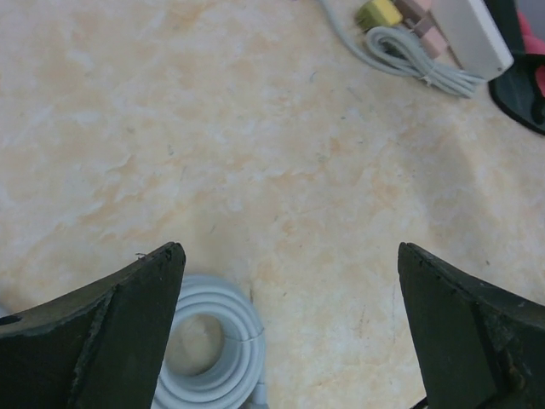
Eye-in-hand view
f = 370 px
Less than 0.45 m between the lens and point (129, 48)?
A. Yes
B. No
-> A
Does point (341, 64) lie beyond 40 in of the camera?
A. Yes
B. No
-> B
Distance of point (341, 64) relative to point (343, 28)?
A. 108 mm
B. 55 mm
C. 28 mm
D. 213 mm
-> B
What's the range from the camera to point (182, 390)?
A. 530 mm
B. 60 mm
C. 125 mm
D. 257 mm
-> D
